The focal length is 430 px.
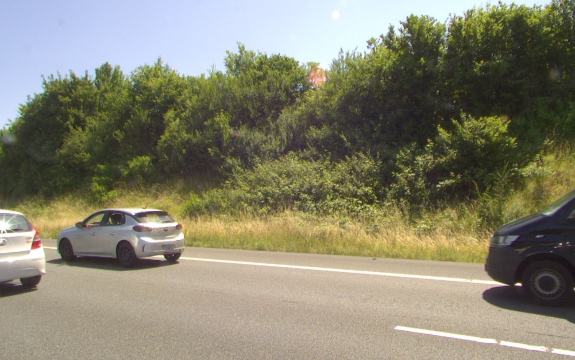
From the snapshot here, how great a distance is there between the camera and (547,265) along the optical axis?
640cm

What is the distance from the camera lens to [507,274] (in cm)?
673

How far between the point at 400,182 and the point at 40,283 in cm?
1383

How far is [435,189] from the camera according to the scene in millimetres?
17452

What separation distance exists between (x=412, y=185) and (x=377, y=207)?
201 cm

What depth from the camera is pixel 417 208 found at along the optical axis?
17.2m

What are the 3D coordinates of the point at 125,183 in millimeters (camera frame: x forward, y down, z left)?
(29819, 243, 11197)

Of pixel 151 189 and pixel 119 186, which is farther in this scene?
pixel 119 186

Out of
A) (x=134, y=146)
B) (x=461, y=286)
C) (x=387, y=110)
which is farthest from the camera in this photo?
(x=134, y=146)

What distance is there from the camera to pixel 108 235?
11.0 m

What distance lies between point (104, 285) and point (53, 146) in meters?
30.9

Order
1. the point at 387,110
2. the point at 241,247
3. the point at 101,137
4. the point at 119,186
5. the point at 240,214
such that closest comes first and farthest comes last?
the point at 241,247, the point at 240,214, the point at 387,110, the point at 119,186, the point at 101,137

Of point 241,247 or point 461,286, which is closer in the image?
point 461,286

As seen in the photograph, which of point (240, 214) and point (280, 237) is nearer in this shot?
point (280, 237)

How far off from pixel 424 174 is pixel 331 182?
4.05m

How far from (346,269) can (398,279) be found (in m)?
1.62

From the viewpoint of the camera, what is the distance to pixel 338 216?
17.3m

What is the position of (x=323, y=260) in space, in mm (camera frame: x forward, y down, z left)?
(11899, 2142, -996)

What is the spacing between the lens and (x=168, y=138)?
2993 centimetres

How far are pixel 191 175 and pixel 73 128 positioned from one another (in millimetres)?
12513

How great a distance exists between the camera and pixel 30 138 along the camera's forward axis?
1471 inches

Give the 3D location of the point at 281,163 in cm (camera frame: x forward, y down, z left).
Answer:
(2358, -82, 34)

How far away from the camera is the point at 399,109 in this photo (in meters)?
23.8
